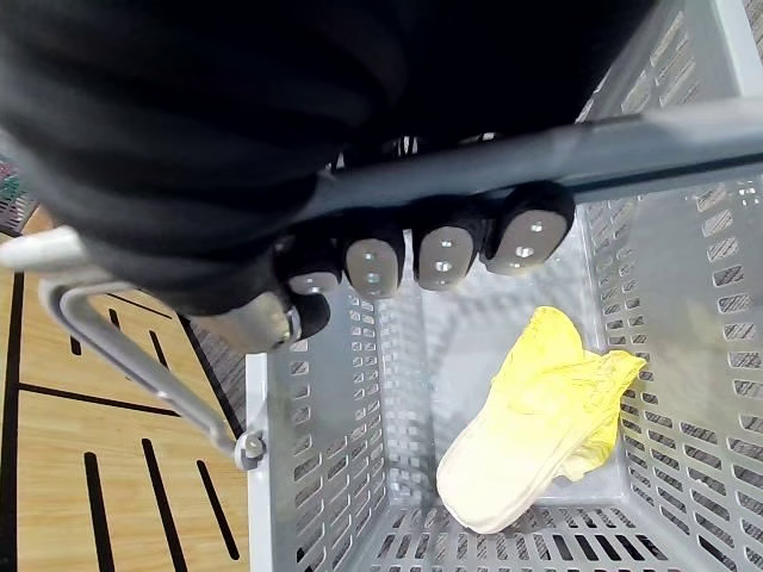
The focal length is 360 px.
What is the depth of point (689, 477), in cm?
21.0
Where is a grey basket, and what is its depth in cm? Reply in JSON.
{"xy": [346, 464], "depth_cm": 27.2}
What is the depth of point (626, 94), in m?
0.20
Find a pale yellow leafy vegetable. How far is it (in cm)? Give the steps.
Pixel: (535, 418)
Endpoints: (478, 533), (591, 352)
Size in the image = sqrt((591 - 478)^2 + (533 - 352)^2) = 213 px
Physical size ≈ 16.7 cm
Depth = focal length * physical size / size in the image = 360 * 16.7 / 213 = 28.2 cm
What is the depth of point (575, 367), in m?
0.29
